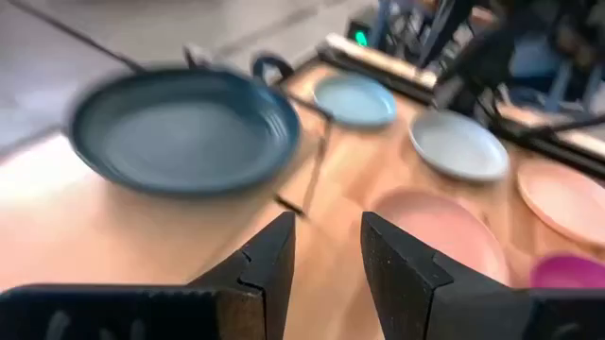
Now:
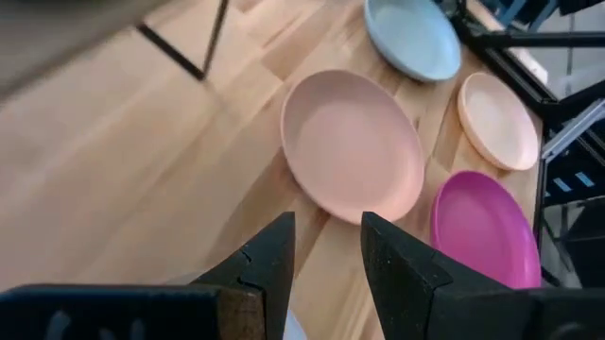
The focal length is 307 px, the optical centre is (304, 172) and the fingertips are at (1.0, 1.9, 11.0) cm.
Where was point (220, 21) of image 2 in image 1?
[317, 176]
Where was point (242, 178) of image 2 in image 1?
[345, 288]
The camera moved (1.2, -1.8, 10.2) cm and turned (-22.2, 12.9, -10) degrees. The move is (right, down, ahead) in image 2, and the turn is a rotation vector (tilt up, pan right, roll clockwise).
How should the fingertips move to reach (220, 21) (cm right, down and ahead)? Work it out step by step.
In image 1: (317, 176)
Lens distortion: small
With the camera's turn undone = (317, 176) rotated by (22.2, -12.9, 10) degrees = (255, 46)
Shift in x = 255 − 220 = 35 px
Pixels from centre = 255 − 304 = -49 px
Depth = (focal length × move right − pixels from centre × move ahead) / shift = (307 × 1.2 − (-49) × 10.2) / 35 = (368.4 − (-499.8)) / 35 = 868.2 / 35 = 24.8 cm
Right of the camera ≈ -6.8 cm
Down from the camera ≈ -12.4 cm
From the fingertips = (right, down, depth) − fingertips = (-6.8, -12.4, 24.8) − (1.0, 1.9, 11.0) = (-7.8, -14.3, 13.8) cm
Between the fingers? no
